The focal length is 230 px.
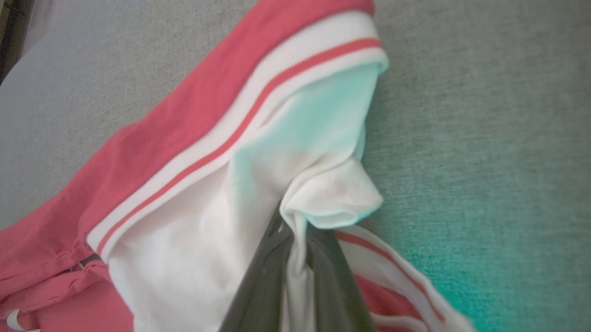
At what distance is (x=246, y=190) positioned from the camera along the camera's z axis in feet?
0.290

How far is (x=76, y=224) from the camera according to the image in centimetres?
14.1

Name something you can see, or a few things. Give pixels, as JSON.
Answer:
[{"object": "striped red-and-white band", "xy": [244, 125]}]

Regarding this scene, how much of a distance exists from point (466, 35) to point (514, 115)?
0.036 meters

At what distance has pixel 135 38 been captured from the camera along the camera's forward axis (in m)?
0.164

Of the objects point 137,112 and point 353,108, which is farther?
point 137,112

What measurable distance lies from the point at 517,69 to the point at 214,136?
11.7 cm

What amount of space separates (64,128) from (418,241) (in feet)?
0.927

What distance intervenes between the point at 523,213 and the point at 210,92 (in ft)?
0.415

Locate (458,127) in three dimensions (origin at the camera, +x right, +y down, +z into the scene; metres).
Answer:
(0.061, -0.021, 0.083)

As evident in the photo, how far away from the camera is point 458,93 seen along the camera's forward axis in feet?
0.274

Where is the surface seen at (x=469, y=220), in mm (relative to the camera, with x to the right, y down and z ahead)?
(62, 13, 80)

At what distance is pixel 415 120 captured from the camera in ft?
0.289

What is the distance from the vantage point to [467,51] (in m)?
0.083

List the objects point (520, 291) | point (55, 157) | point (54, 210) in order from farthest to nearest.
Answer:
point (55, 157) > point (54, 210) > point (520, 291)

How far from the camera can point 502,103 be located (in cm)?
7.8

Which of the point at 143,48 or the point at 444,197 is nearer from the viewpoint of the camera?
the point at 444,197

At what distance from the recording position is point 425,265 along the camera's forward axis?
8.4 centimetres
